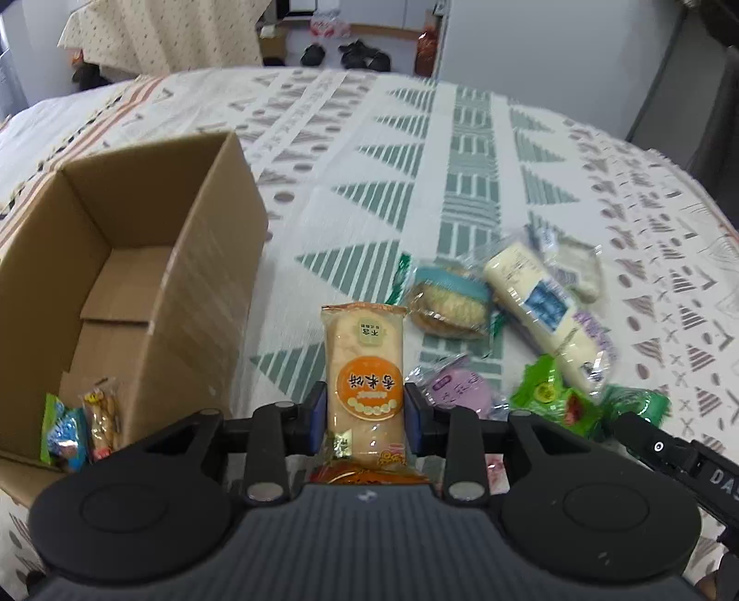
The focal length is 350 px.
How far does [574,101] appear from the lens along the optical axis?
106.7 cm

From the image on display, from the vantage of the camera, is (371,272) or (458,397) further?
(371,272)

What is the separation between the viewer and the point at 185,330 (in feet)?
0.380

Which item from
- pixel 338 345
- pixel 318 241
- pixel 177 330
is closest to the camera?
pixel 177 330

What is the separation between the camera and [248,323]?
21.0cm

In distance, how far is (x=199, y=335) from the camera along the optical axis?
0.127 meters

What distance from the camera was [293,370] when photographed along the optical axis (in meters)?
0.195

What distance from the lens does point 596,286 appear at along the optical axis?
0.736ft

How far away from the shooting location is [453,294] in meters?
0.207

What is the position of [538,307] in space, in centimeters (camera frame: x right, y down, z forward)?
(10.5, -0.1, 19.2)

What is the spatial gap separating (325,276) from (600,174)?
0.373 metres

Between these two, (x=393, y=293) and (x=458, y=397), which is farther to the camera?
(x=393, y=293)

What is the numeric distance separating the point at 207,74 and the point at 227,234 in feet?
1.765

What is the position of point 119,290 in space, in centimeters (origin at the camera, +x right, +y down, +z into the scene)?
(-18.2, -1.3, 20.5)

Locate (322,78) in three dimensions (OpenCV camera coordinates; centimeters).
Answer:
(-6.6, -34.7, 43.4)

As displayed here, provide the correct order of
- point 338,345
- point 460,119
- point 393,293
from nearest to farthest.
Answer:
point 338,345 → point 393,293 → point 460,119

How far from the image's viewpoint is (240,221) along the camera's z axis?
0.167 meters

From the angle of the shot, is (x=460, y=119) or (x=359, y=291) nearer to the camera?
(x=359, y=291)

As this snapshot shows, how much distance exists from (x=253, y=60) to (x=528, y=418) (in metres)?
0.939

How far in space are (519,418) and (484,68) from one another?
4.995 feet

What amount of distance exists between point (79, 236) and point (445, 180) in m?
0.320

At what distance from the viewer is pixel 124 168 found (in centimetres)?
16.3

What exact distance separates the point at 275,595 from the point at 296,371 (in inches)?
6.38
